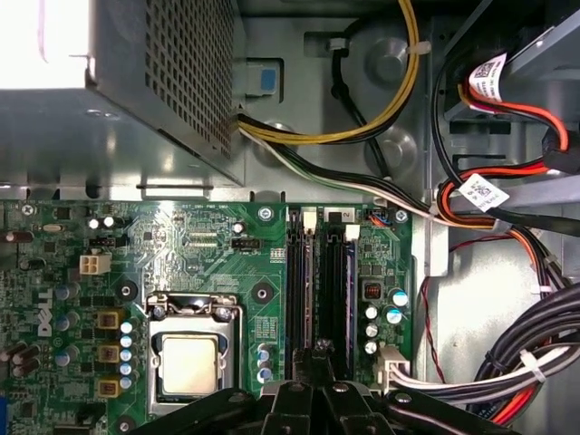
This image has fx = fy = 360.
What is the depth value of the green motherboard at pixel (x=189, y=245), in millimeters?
196 mm

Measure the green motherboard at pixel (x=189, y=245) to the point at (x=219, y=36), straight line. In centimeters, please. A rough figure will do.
11 cm

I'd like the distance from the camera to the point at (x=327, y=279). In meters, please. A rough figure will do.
0.18 m

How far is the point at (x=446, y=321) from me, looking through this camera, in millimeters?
203 mm

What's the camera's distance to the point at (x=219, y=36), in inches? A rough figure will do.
6 in

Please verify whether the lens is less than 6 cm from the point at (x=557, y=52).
No

